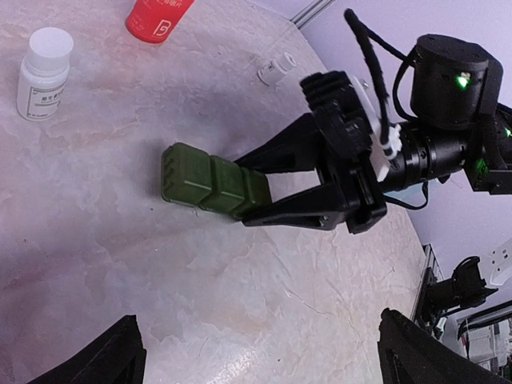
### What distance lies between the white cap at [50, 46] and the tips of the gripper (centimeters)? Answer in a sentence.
The white cap at [50, 46] is 17.7 cm away.

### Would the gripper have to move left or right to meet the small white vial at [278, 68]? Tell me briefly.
Confirmed: right.

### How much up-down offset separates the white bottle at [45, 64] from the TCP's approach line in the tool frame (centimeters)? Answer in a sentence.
Offset is 10.0 cm up.

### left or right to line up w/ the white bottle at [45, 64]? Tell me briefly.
Looks like left.

